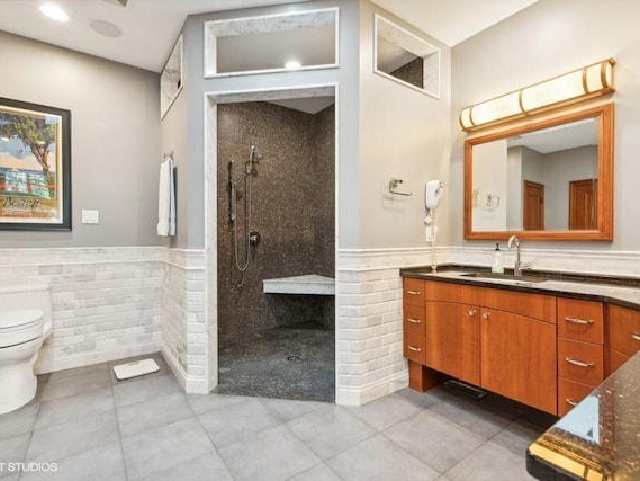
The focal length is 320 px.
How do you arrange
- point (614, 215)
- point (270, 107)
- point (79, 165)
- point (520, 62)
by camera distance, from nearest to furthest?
1. point (614, 215)
2. point (520, 62)
3. point (79, 165)
4. point (270, 107)

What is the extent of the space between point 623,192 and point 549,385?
123cm

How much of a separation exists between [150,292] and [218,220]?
0.99m

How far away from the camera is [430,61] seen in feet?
8.94

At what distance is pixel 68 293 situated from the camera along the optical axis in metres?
2.82

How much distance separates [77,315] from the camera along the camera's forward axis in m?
2.85

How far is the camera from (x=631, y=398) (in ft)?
1.67

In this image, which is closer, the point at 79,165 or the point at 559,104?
the point at 559,104

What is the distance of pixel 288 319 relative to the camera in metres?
4.04

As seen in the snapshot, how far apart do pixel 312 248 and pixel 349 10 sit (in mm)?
2609

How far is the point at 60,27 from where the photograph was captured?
250cm

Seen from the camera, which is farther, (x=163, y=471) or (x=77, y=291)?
(x=77, y=291)

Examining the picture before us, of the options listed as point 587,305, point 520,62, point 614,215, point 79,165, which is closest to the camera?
point 587,305

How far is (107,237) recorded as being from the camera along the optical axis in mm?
2979

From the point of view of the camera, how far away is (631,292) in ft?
5.50

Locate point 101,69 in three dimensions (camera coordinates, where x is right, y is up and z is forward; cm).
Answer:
(-196, 154, 292)

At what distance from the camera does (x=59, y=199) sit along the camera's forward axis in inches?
108

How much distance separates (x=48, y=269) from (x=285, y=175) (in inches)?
97.6

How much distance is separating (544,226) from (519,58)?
4.11ft

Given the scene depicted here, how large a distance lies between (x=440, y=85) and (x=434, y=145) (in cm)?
52

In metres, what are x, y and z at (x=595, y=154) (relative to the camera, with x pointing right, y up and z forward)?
(1.73, 0.54, 2.03)

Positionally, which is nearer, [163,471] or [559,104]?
[163,471]

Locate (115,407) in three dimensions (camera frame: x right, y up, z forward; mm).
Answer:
(-1382, -1125, 2196)
